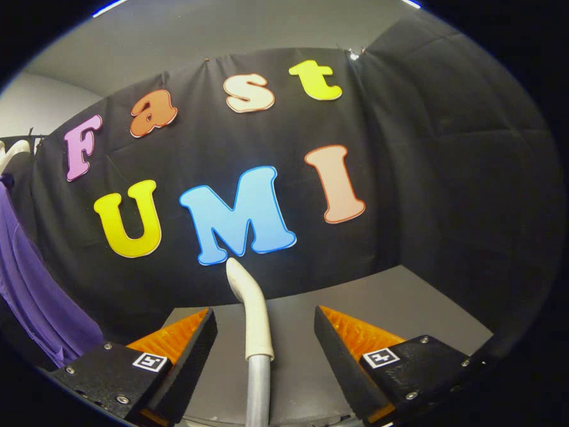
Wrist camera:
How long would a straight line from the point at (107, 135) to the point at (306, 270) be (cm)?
roughly 104.8 cm
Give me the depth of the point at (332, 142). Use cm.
roughly 70.2 cm
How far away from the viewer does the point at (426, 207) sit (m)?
roughly 0.556 m
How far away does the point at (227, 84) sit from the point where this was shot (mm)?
roughly 659 mm
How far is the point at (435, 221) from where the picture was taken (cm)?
roughly 52.7 cm
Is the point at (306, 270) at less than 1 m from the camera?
yes
